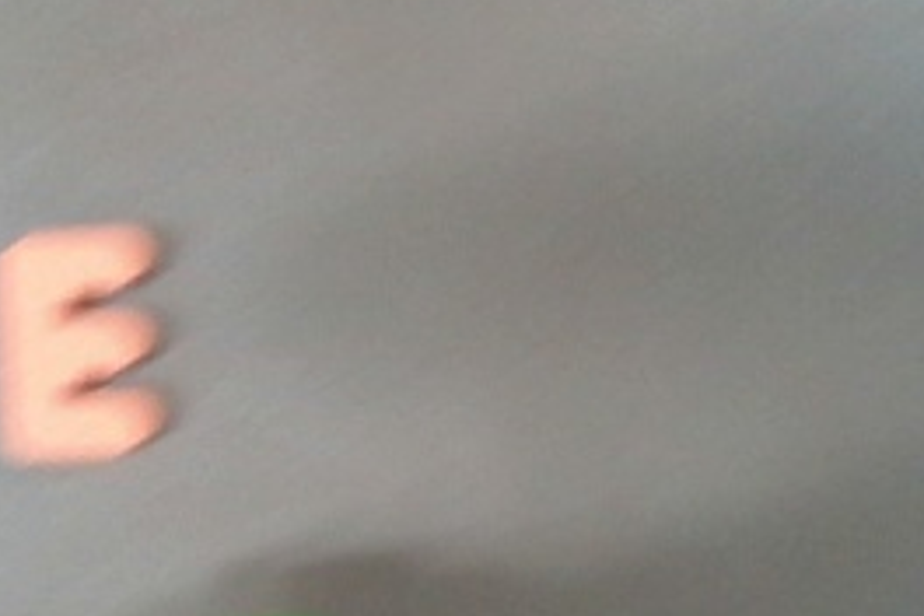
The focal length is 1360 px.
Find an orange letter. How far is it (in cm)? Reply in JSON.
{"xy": [71, 348], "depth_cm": 19.5}
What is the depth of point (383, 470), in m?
0.19
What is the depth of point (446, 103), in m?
0.20
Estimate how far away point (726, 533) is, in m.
0.19
